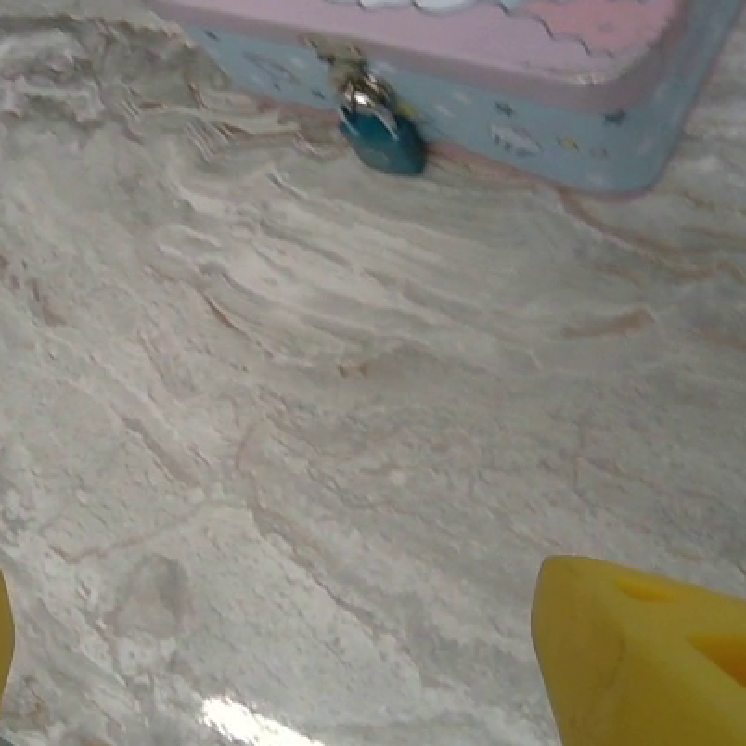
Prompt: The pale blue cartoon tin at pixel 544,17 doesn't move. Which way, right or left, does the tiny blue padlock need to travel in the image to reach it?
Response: right

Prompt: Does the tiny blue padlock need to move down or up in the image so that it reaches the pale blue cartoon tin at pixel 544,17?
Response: up

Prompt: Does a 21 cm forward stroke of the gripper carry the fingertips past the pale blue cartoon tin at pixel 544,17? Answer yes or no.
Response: Yes

